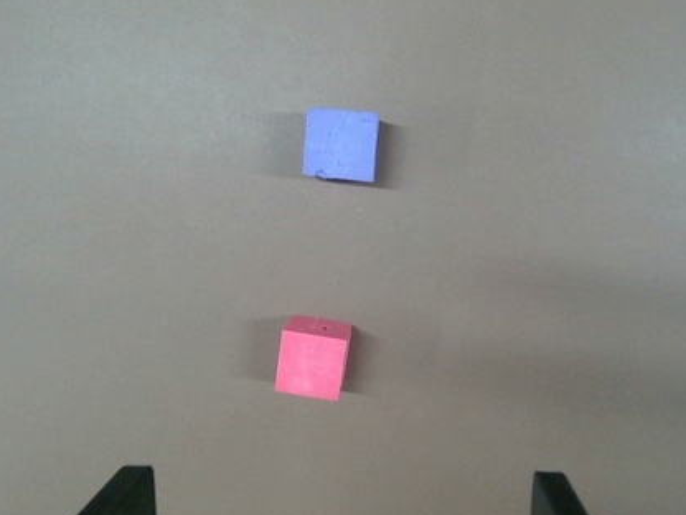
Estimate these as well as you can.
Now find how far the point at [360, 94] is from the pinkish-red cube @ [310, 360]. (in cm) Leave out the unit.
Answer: 25.2
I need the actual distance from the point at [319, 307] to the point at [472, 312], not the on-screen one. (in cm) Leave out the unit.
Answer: 15.1
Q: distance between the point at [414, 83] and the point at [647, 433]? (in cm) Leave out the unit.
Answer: 41.9
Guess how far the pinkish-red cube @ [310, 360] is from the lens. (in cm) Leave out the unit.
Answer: 58.2
